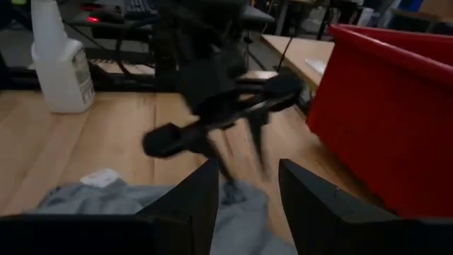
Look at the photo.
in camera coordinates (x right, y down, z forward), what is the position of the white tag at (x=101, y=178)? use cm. -18.5, 7.3, 33.5
